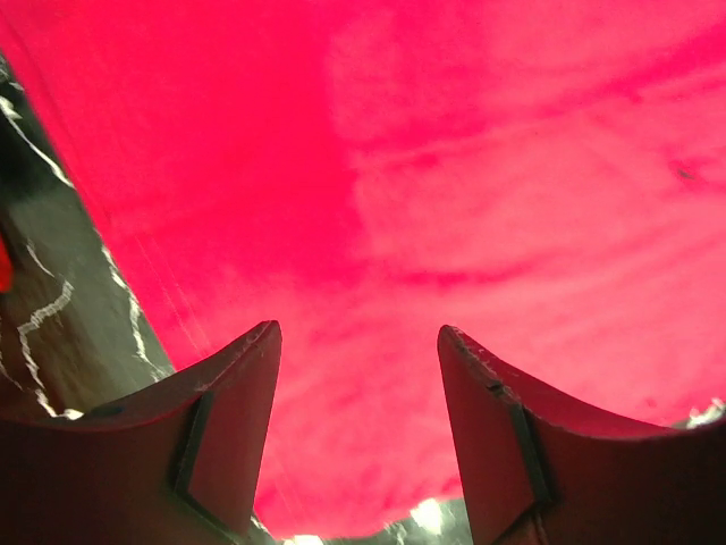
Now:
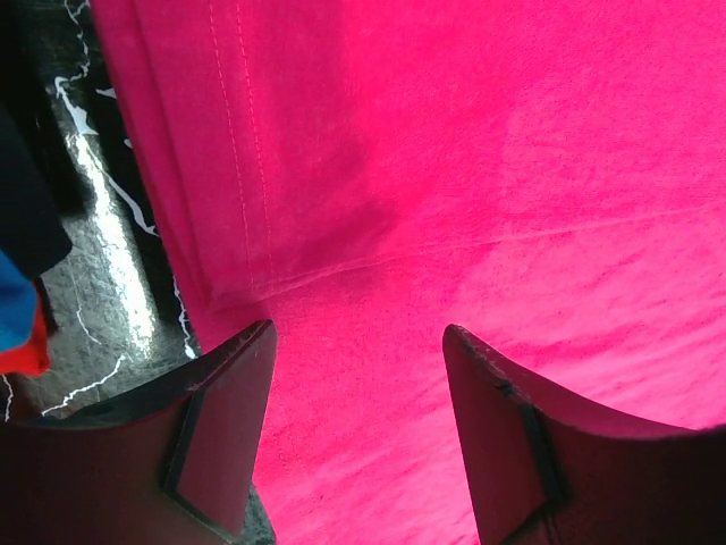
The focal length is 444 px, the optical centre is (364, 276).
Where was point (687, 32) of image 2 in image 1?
out of view
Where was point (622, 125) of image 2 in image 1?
[445, 53]
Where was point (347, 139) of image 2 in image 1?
[193, 96]
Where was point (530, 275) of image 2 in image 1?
[405, 201]
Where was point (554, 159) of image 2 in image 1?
[385, 91]
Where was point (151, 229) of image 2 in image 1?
[69, 182]
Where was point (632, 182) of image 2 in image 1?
[479, 103]
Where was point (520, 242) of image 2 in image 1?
[382, 170]
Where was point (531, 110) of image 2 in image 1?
[347, 53]
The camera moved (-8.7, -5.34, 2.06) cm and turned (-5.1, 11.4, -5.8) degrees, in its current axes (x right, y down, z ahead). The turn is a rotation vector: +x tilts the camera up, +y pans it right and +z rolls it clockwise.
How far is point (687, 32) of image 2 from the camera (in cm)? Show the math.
Match in image 1: out of view, so can't triangulate
Estimated depth ≈ 15.2 cm
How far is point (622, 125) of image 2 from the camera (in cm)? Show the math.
Match in image 1: (445, 53)
Lens distortion: small
Corrected for the turn = (445, 53) rotated by (5.1, -11.4, 5.8) degrees = (382, 12)
Disparity in x = 382 - 622 = -240 px
Pixels from centre = 382 - 364 = 18 px
Depth = (focal length · move right - pixels from centre · move ahead) / disparity = (444 · (-8.7) - 18 · 2.06) / (-240) = (-3862.8 - 37.08) / (-240) = -3899.88 / (-240) = 16.2 cm
